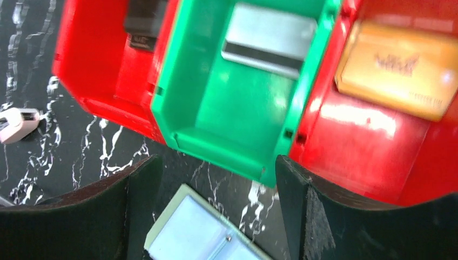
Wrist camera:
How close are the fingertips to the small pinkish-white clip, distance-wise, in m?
Approximately 0.339 meters
